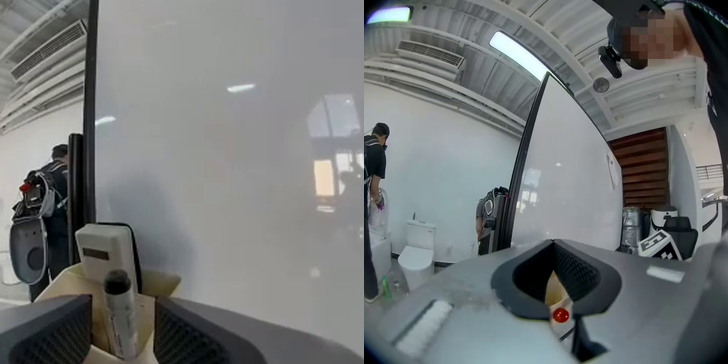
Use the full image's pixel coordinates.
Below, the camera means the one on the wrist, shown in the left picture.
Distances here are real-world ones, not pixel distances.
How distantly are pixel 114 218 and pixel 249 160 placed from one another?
0.163m

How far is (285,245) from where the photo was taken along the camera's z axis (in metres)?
0.178

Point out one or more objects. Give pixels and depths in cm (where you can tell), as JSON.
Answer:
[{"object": "whiteboard", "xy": [303, 133]}, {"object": "marker", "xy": [118, 317], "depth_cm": 8.6}, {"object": "white eraser", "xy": [105, 249], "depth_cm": 13.1}]

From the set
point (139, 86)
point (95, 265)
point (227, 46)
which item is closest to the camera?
point (95, 265)

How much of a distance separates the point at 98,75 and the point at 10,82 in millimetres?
3264

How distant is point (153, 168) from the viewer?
0.214 m

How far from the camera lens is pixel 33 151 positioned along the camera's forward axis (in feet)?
8.884

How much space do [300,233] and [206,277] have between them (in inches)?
3.96

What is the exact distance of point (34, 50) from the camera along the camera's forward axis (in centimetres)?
166.8

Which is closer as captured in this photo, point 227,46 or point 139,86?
point 227,46

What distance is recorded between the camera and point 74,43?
152.4 centimetres

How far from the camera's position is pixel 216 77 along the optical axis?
0.201 metres

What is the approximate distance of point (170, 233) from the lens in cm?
20.6

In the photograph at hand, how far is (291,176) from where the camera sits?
7.10 inches

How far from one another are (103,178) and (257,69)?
0.210 m

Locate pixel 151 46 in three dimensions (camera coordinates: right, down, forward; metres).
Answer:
(-0.029, -0.171, 0.222)

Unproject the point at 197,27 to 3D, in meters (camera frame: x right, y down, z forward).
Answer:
(0.027, -0.181, 0.208)

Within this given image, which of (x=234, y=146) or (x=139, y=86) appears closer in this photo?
(x=234, y=146)
